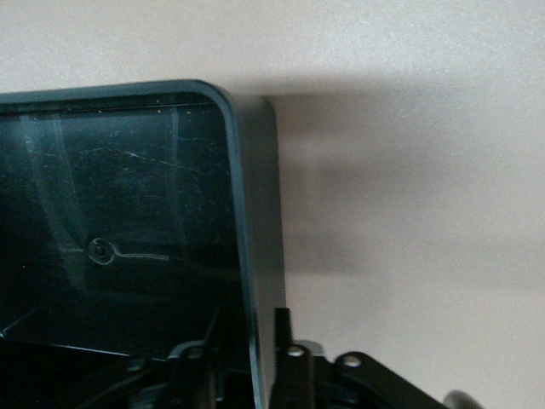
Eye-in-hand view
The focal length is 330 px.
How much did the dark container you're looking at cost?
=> I can't tell its price from a photo.
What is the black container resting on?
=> A plain pale surface.
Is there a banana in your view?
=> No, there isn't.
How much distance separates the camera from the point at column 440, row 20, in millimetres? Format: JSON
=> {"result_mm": 163}
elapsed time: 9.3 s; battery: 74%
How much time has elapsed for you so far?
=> 9.3 s
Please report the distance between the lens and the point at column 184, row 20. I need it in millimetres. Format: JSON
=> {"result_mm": 191}
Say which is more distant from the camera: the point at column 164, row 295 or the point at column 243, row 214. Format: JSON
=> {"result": "point at column 164, row 295"}
